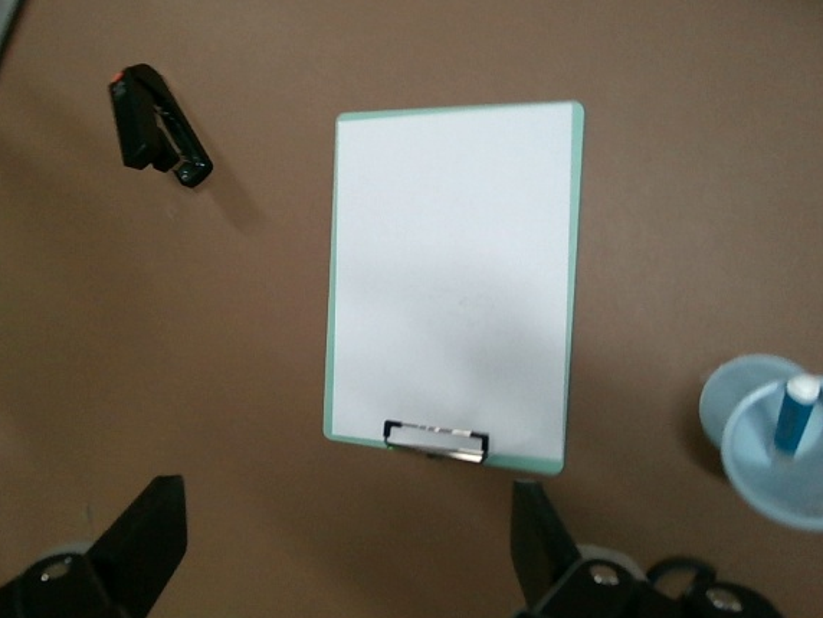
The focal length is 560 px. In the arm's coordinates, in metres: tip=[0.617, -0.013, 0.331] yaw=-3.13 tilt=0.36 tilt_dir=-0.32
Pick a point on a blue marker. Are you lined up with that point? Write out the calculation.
Blue marker: pixel (800, 395)
Going straight down, the gripper lands at: (505, 359)
Gap right in the image ≈ 0.177 m
Gap up in the image ≈ -0.001 m
Image right, in the arm's axes = (cos(yaw), sin(yaw)) = (cos(-3.13), sin(-3.13)) = (-1.000, -0.012)
Image up, in the arm's axes = (-sin(yaw), cos(yaw)) = (0.012, -1.000)
Move = gap right × image right + gap up × image up = 0.177 × (-1.000, -0.012) + (-0.001) × (0.012, -1.000) = (-0.177, -0.001) m
Target = tip + move = (0.617, -0.013) + (-0.177, -0.001) = (0.440, -0.014) m
Distance to move = √((-0.177)² + (-0.001)²) = 0.177 m
Lined up (within 0.02 m)? 0.177 ≥ 0.02, so no
